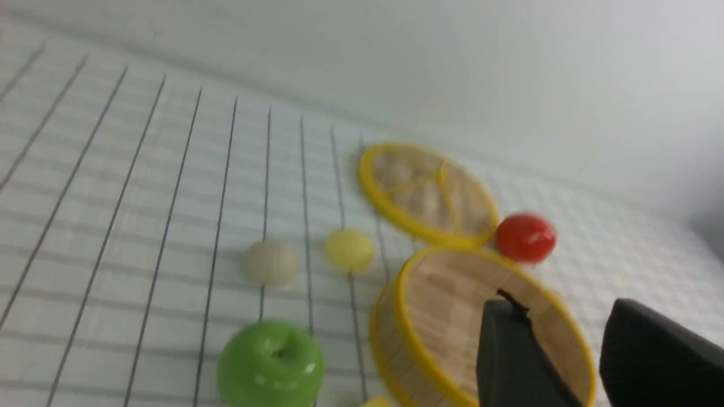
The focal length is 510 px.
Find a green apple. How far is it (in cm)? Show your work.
Pixel: (270, 372)
Opposite edges: (218, 364), (323, 364)
Span in pixels = 323 − 218 = 105 px
Actual span ≈ 7.8 cm
Depth = focal length × actual span / span in pixels = 510 × 7.8 / 105 = 37.9 cm
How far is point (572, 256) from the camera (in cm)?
80.8
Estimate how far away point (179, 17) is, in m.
0.694
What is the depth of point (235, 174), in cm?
60.9
